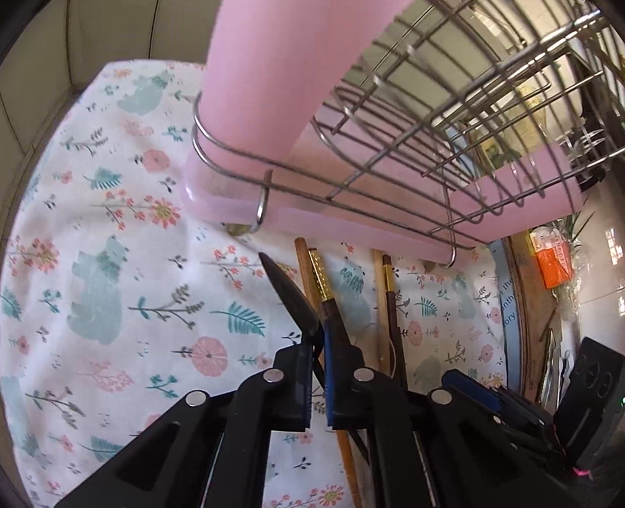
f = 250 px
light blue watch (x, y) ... no light blue watch in this image
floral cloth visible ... yes
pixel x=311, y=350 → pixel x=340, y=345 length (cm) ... 1.2
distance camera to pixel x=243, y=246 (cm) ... 15.5
